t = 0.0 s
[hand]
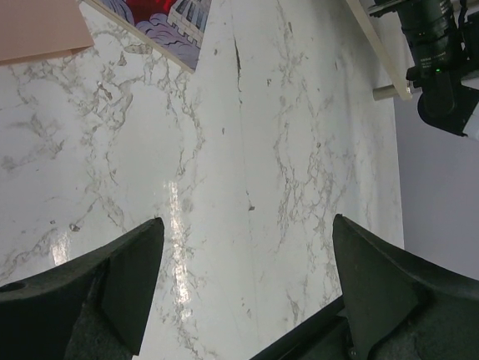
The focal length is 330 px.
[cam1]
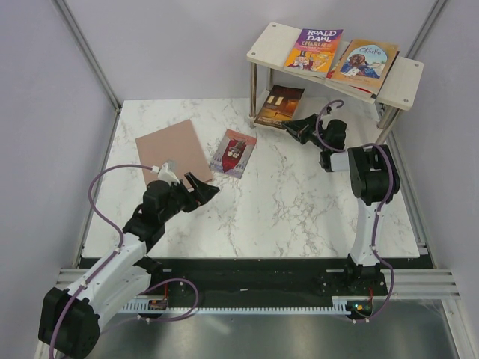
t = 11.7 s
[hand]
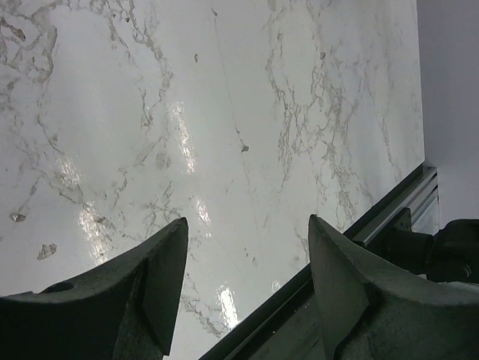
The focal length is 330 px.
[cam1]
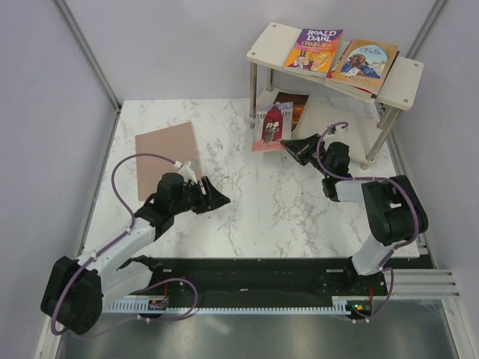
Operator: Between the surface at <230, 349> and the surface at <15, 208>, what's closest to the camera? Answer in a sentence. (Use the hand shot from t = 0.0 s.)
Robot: Between the surface at <230, 349> and the surface at <15, 208>, the one closer to the camera is the surface at <15, 208>.
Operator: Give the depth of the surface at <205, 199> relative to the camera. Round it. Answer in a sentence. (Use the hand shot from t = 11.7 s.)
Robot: The camera sees the surface at <205, 199> at a depth of 11 inches.
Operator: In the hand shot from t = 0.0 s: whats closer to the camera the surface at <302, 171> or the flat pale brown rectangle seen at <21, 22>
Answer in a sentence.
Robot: For the surface at <302, 171> versus the flat pale brown rectangle seen at <21, 22>, closer to the camera is the flat pale brown rectangle seen at <21, 22>.
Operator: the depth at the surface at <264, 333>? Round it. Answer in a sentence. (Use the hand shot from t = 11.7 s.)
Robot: The depth of the surface at <264, 333> is 13 inches.
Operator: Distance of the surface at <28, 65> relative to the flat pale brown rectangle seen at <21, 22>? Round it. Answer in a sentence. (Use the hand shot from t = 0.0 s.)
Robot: Measured in 3D, the distance from the flat pale brown rectangle seen at <21, 22> to the surface at <28, 65> is 1 inch.
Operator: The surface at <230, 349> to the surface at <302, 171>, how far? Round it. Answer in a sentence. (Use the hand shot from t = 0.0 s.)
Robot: The surface at <302, 171> lies at a distance from the surface at <230, 349> of about 9 inches.
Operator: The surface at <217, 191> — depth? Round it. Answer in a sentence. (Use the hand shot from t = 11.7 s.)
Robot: The camera is separated from the surface at <217, 191> by 11 inches.
